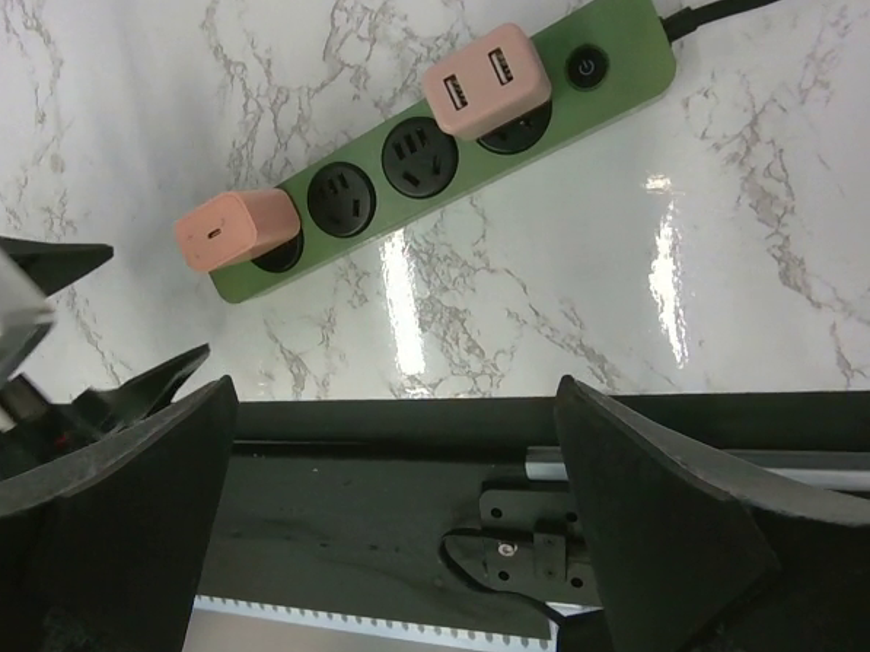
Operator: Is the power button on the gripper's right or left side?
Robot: right
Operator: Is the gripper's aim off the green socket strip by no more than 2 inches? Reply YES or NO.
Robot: NO
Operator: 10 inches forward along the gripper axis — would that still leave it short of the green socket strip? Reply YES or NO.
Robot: NO
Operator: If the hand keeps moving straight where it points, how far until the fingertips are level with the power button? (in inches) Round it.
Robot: 6
